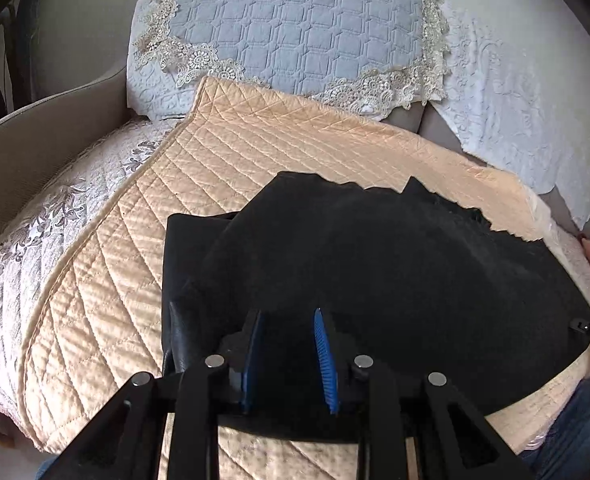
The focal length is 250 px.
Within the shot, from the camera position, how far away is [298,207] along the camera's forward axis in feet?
0.668

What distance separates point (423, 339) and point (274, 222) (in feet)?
0.443

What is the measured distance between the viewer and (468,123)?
458 millimetres

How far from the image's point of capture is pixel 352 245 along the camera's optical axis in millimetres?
179

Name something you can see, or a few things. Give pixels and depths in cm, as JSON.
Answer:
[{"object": "peach quilt", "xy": [251, 146], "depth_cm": 33.1}]

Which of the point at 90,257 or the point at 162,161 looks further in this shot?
the point at 162,161

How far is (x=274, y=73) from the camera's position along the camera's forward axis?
0.404 meters

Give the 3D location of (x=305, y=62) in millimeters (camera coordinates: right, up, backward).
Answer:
(22, 347, -391)

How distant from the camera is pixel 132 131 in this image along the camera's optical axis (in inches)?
14.26

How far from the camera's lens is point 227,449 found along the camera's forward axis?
8.5cm

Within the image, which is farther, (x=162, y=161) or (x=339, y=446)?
(x=162, y=161)

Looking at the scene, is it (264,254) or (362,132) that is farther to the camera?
(362,132)

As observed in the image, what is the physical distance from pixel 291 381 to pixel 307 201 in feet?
0.482

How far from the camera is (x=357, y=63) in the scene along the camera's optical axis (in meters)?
0.390

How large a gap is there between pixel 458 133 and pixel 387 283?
0.556 metres

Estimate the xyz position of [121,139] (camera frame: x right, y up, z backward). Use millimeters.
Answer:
(-308, 184, -334)

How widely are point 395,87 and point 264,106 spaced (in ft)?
0.920

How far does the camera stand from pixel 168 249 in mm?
154
